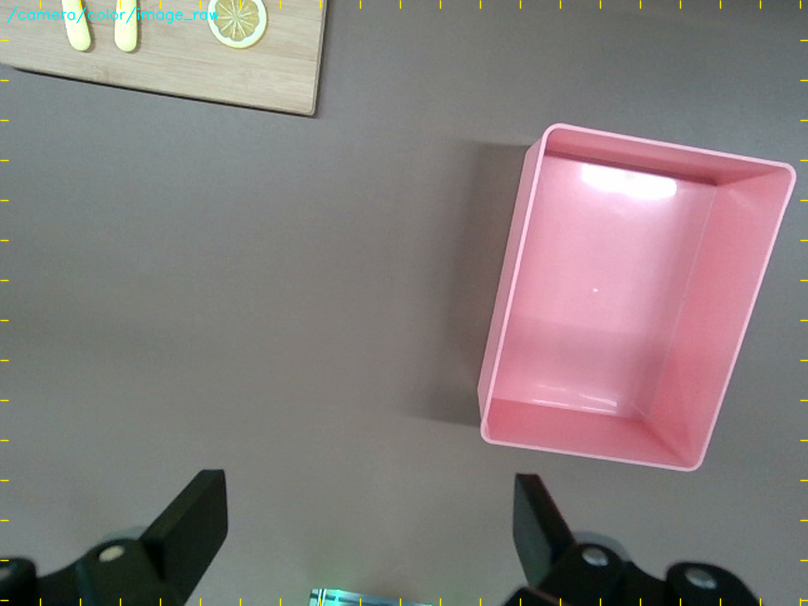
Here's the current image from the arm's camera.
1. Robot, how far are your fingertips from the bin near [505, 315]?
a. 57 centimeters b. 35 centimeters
b.
